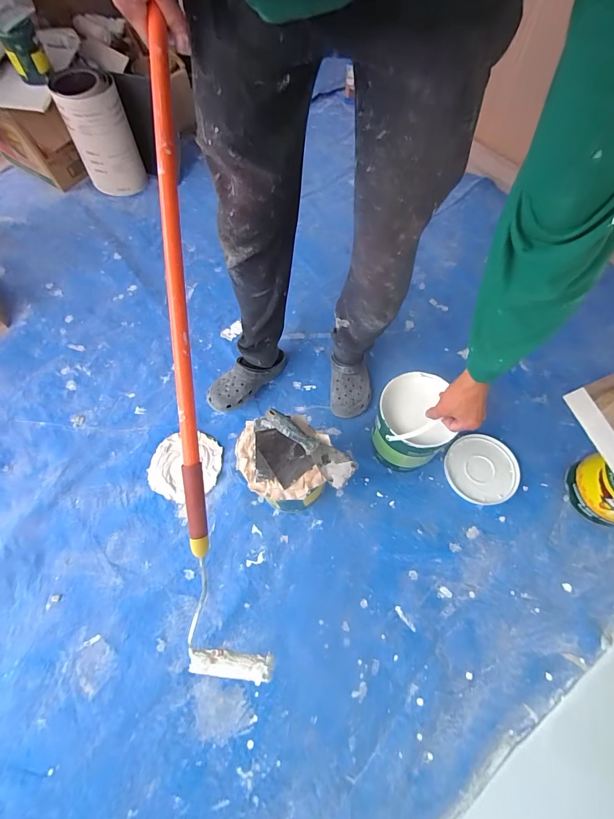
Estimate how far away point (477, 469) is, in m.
0.88
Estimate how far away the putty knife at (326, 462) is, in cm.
70.0
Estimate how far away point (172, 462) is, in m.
0.90
